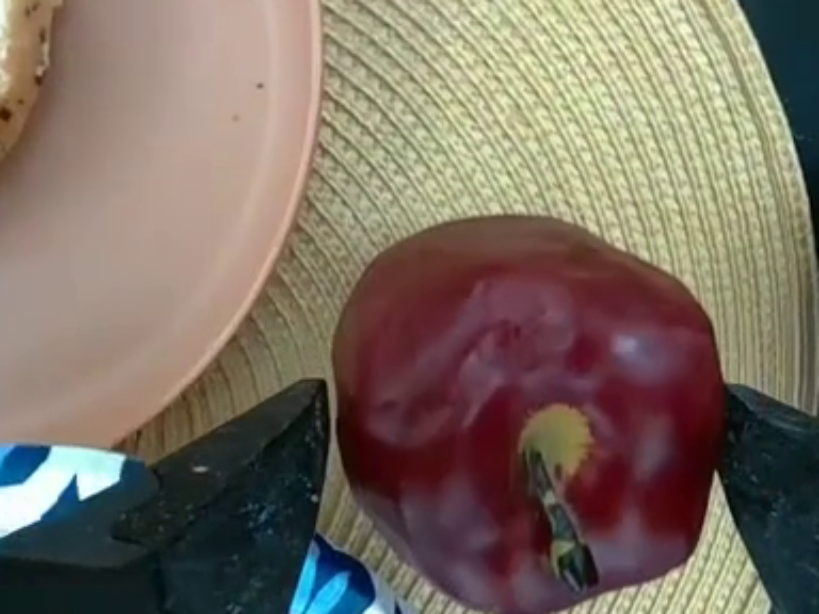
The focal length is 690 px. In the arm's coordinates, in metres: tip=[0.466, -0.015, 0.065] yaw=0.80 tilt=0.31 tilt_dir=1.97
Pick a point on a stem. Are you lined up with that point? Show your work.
Stem: pixel (570, 555)
Spot straight below the gripper: (530, 408)
Error right in the image ≈ 0.000 m
Error up in the image ≈ -0.013 m
Image right, in the arm's axes = (cos(yaw), sin(yaw)) = (cos(0.80), sin(0.80)) = (0.697, 0.717)
Image up, in the arm's axes = (-sin(yaw), cos(yaw)) = (-0.717, 0.697)
Move = error right · image right + error up · image up = 0.000 · (0.697, 0.717) + (-0.013) · (-0.717, 0.697) = (0.009, -0.009) m
Goal = tip + move = (0.466, -0.015) + (0.009, -0.009) = (0.475, -0.024) m
Length of the move = √(0.009² + (-0.009)²) = 0.013 m
Lined up (within 0.02 m)? 0.013 < 0.02, so yes
